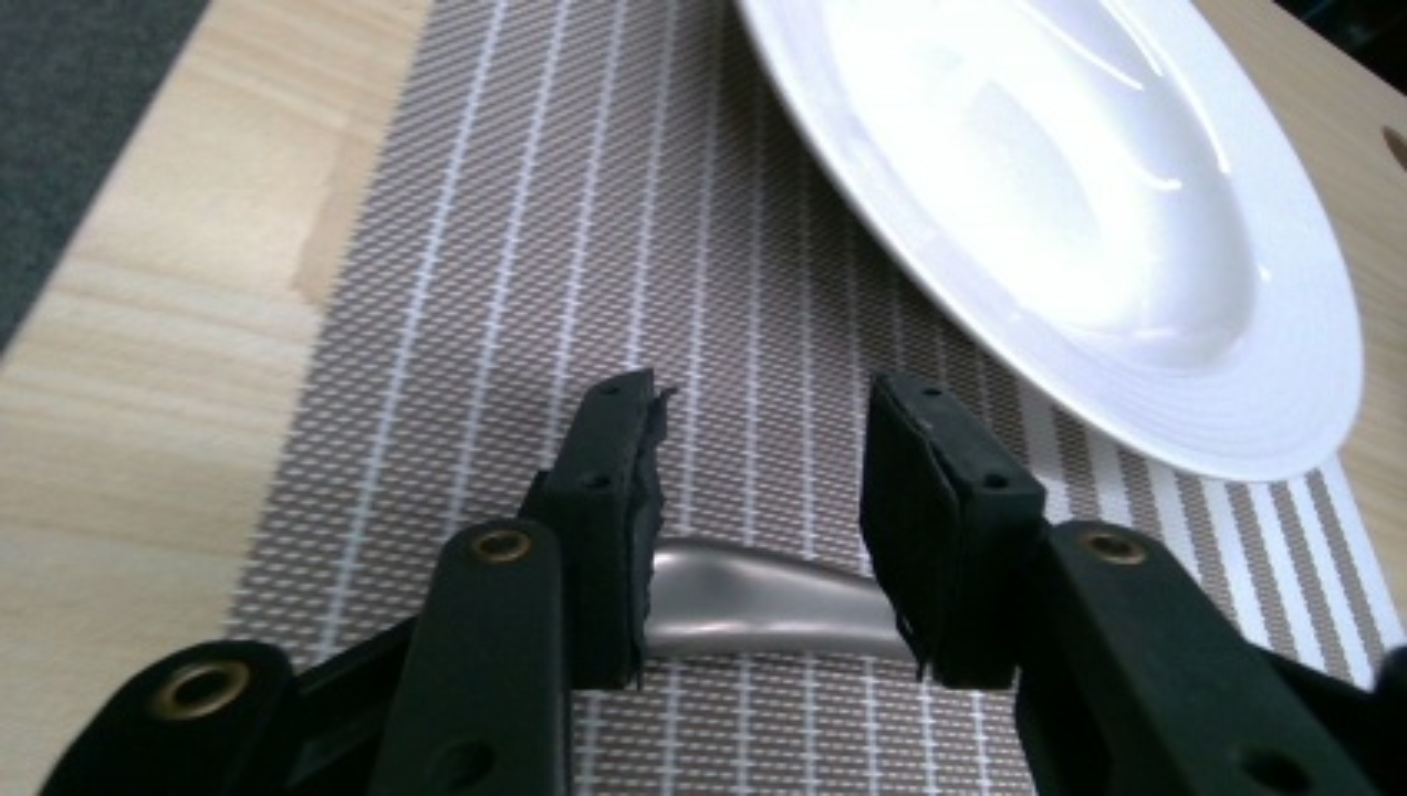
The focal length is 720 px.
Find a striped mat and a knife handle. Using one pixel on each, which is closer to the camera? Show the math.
Striped mat: at (499, 300), depth ≈ 12.7 cm
Knife handle: at (754, 605), depth ≈ 9.9 cm
Comparison: 9.9 < 12.7
Closer: knife handle
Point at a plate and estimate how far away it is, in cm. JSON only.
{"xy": [1063, 184], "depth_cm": 22.2}
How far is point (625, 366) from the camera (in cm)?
13.3
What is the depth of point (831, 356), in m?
0.156
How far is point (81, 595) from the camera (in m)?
0.087
